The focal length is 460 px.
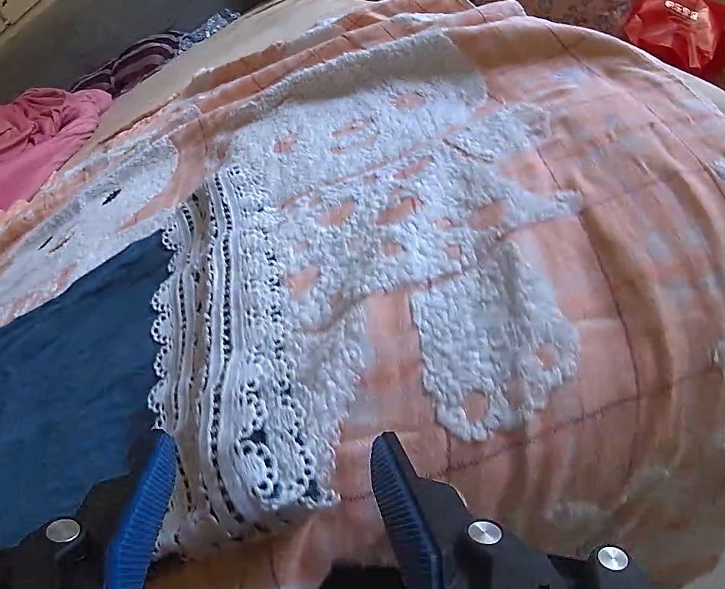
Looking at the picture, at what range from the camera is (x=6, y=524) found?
162mm

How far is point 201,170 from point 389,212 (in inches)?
9.17

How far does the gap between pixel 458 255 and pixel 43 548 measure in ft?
0.560

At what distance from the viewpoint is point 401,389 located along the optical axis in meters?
0.156

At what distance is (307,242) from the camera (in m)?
0.224

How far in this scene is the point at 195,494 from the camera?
0.128m

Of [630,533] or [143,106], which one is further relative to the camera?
[143,106]

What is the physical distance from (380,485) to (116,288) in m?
0.211

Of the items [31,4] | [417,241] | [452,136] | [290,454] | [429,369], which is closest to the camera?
[290,454]

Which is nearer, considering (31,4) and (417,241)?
(417,241)

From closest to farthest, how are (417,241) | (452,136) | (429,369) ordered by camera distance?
(429,369) < (417,241) < (452,136)

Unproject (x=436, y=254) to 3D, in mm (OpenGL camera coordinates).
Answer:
(31, 17, -188)

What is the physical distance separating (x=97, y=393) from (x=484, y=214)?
204 millimetres

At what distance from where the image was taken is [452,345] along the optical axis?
16.2 cm

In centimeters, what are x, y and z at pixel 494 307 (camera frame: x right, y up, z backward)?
(4.9, -0.4, -16.6)

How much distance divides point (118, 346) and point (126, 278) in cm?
5.3

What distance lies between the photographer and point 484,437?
0.143 metres

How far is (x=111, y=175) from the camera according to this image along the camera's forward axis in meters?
0.468

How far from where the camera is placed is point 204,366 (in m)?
0.160

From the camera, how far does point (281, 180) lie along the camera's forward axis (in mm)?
279

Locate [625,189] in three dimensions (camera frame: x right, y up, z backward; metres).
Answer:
(0.118, 0.047, -0.176)

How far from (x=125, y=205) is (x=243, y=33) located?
3.103 feet

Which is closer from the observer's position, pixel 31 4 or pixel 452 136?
pixel 452 136
